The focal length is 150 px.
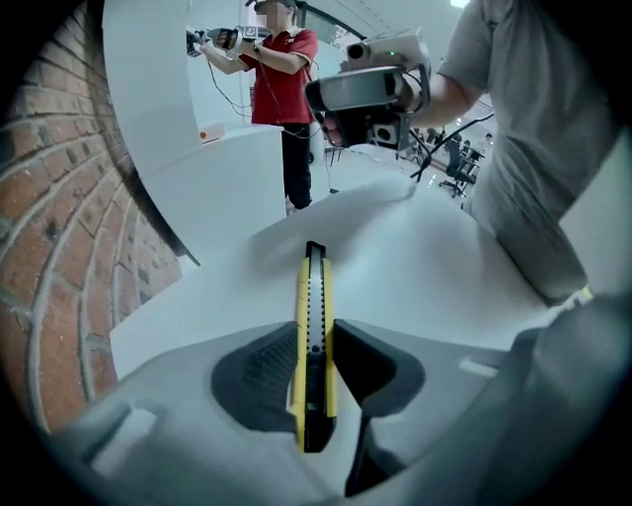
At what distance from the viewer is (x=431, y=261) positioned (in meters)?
0.162

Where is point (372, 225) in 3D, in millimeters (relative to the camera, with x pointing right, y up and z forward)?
(79, 35, 195)

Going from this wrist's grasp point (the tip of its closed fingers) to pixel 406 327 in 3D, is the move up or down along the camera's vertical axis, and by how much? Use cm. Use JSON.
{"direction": "down", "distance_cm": 1.9}

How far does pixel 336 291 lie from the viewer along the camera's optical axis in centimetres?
13.5

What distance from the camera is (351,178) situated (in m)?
1.881

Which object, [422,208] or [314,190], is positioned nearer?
[422,208]

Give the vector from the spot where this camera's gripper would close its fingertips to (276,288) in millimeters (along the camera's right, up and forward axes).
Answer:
(-42, 21, 19)

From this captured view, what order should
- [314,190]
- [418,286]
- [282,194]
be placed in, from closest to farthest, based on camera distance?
[418,286], [282,194], [314,190]

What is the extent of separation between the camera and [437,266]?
0.157 meters

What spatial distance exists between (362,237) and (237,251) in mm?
147

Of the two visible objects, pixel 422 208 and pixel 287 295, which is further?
pixel 422 208

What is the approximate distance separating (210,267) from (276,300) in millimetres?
82

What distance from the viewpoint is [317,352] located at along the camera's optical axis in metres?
0.105

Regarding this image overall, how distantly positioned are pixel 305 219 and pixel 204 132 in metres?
0.560

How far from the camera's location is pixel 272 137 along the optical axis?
0.547 meters

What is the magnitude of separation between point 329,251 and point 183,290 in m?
0.158

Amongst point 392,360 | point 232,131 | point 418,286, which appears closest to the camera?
point 392,360

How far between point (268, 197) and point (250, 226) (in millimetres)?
184

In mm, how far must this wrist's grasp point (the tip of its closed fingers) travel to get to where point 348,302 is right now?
28

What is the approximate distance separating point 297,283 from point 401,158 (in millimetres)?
3874

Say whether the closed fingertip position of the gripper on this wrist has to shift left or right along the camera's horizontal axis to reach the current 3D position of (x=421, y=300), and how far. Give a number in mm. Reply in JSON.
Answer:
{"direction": "right", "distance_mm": 99}

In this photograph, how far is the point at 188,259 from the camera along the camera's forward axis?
600mm

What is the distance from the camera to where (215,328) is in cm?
10.1

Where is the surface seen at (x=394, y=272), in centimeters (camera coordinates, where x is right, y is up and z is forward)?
(8.6, -2.2, 14.9)

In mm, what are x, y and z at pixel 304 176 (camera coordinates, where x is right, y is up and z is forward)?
(-77, 548, 1018)

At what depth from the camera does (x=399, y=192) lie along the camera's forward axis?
26.9 cm

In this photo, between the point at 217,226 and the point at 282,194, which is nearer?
the point at 217,226
